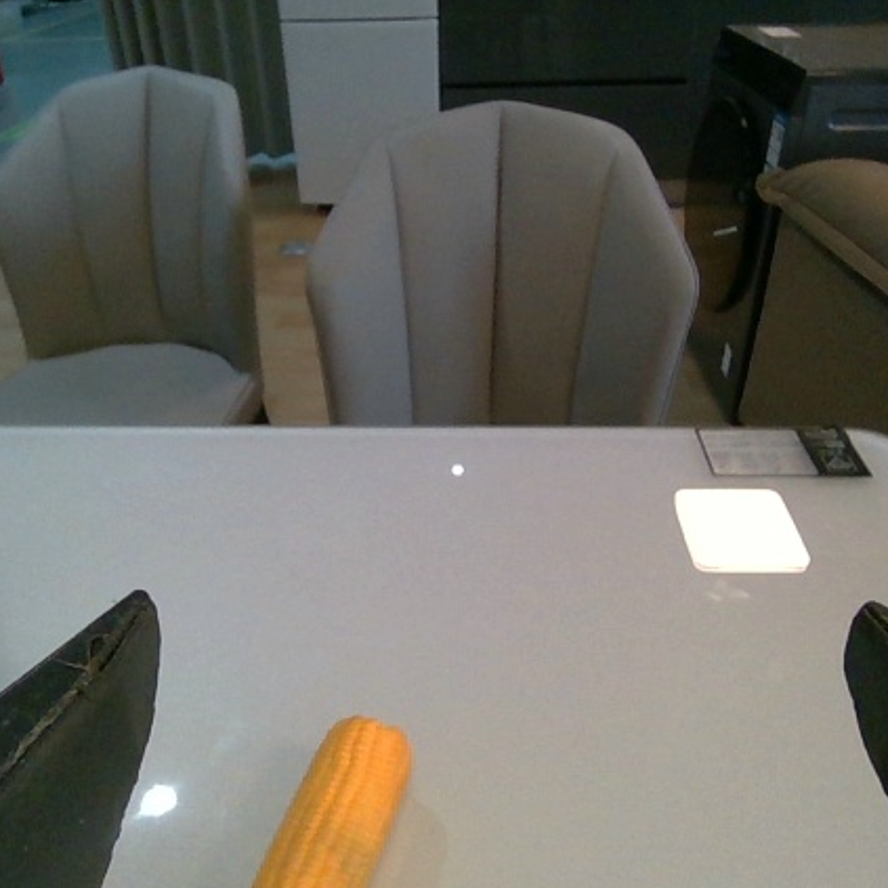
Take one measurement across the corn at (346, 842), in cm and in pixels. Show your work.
Actual size ≈ 4.8 cm
Edges: (285, 817), (380, 857)
Apparent size = √((380 - 285)² + (857 - 817)²) = 103 px
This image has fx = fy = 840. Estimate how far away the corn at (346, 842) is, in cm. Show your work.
Depth = focal length · actual size / apparent size = 840 · 4.8 / 103 = 39.1 cm
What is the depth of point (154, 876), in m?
0.408
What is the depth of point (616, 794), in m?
0.461
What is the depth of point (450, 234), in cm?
101.2
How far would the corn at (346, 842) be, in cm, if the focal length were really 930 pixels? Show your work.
Depth = focal length · actual size / apparent size = 930 · 4.8 / 103 = 43.3 cm
